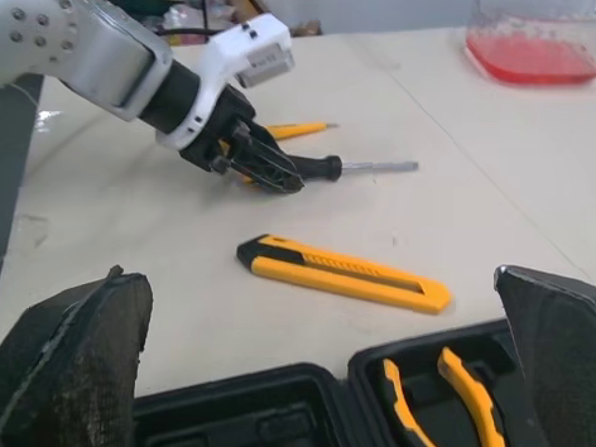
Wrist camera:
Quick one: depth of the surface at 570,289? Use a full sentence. Seen from the camera, the surface at 570,289 lies at a depth of 3.1 inches.
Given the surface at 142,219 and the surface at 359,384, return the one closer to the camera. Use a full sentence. Comparing the surface at 142,219 with the surface at 359,384, the nearer to the camera is the surface at 359,384.
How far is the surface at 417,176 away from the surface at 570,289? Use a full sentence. distance from the surface at 417,176 to the surface at 570,289 is roughly 14.6 inches
